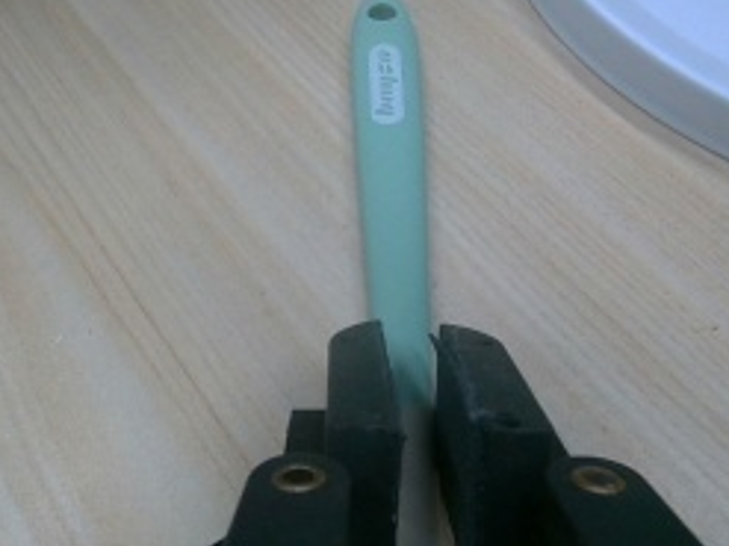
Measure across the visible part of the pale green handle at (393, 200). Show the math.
Physical size ≈ 1.3 cm
Opposite edges: (362, 202), (427, 198)
Size in pixels = √((427 − 362)² + (202 − 198)²) = 65 px
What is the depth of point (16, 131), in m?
0.14
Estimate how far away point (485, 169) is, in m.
0.14
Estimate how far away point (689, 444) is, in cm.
11.1
